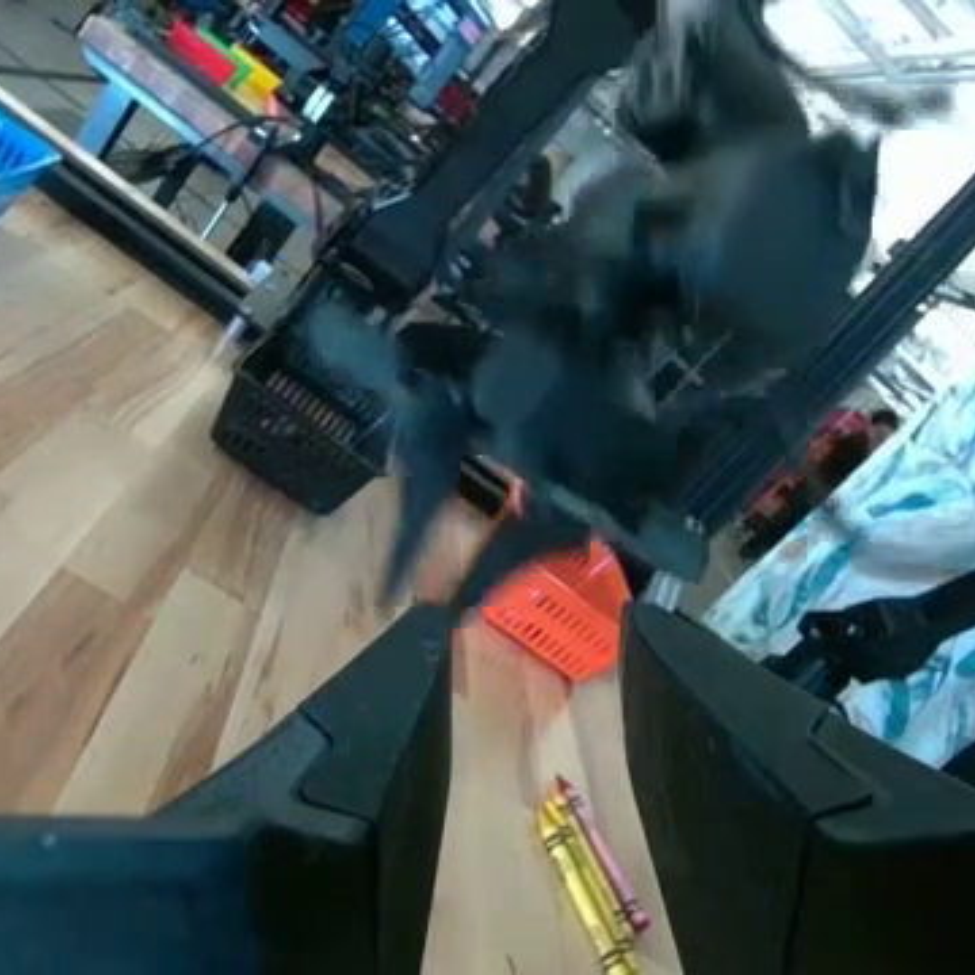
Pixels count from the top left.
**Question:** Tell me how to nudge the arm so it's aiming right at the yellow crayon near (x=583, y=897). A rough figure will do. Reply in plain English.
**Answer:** It needs 46 mm to the right and 279 mm down.

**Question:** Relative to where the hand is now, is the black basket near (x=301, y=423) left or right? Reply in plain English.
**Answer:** Left, I think.

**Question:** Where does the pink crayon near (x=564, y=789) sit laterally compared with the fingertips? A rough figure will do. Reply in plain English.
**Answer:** Looks like 43 mm to the right.

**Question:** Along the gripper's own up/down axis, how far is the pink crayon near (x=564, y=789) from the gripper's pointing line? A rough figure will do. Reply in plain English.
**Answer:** The pink crayon near (x=564, y=789) is 264 mm down.

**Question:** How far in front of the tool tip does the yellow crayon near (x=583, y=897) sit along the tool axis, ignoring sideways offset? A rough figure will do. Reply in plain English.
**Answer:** It's 241 mm.

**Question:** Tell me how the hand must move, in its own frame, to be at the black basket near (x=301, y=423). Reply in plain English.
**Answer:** In the gripper frame, the offset from the fingertips to the black basket near (x=301, y=423) is 111 mm to the left, 85 mm down and 412 mm forward.

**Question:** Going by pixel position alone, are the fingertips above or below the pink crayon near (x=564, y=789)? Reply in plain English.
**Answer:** The fingertips appear above the pink crayon near (x=564, y=789) in the picture.

